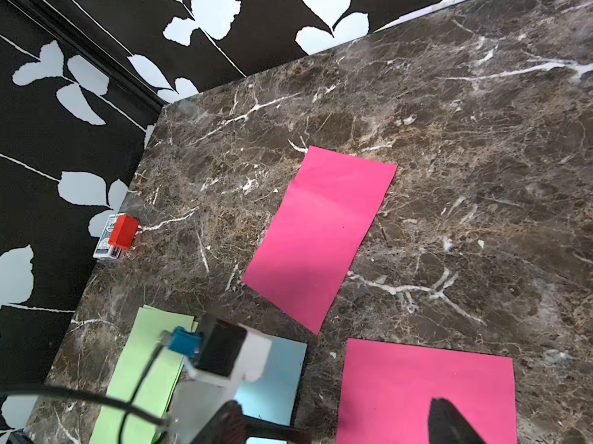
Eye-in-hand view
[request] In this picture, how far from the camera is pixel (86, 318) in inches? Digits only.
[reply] 24.6
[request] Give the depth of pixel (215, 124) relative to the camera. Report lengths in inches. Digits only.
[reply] 25.0
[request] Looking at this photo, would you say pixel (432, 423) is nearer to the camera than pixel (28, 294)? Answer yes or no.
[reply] Yes.
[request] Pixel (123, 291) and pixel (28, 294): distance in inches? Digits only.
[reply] 8.5
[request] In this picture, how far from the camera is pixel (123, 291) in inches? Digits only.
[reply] 23.0
